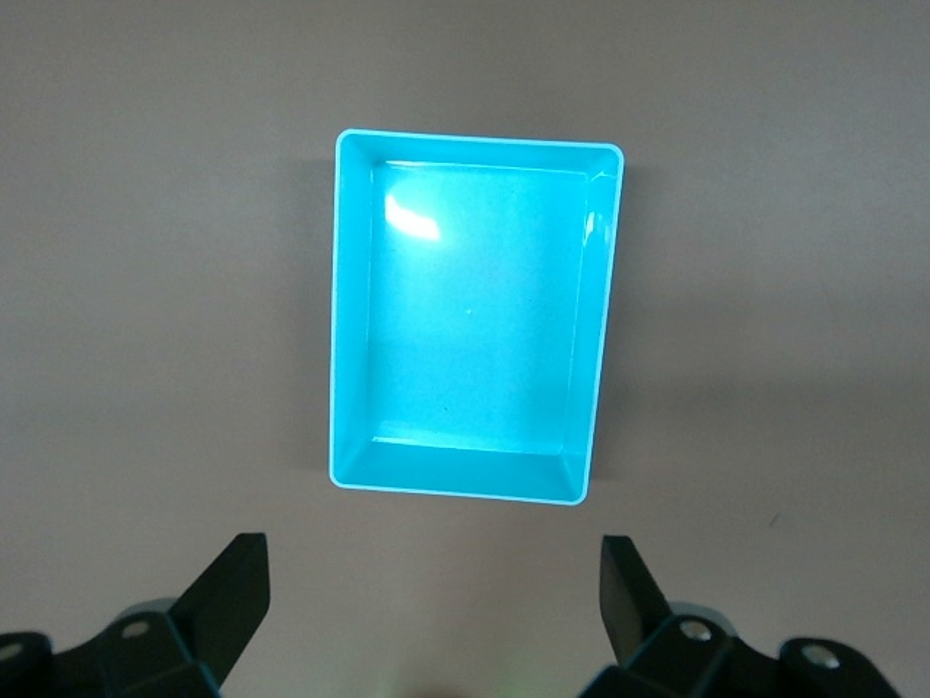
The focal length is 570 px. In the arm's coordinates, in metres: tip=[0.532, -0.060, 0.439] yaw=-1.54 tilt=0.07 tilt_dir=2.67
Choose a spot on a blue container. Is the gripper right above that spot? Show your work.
Blue container: pixel (472, 250)
Going straight down, the gripper lands at: (475, 350)
Gap right in the image ≈ 0.000 m
Gap up in the image ≈ 0.104 m
Image right, in the arm's axes = (cos(yaw), sin(yaw)) = (cos(-1.54), sin(-1.54)) = (0.031, -1.000)
Image up, in the arm's axes = (-sin(yaw), cos(yaw)) = (1.000, 0.031)
Move = gap right × image right + gap up × image up = 0.000 × (0.031, -1.000) + 0.104 × (1.000, 0.031) = (0.104, 0.003) m
New position = tip + move = (0.532, -0.060) + (0.104, 0.003) = (0.636, -0.057) m
Distance to move = √(0.104² + 0.003²) = 0.104 m
Lined up (within 0.02 m)? 0.104 ≥ 0.02, so no
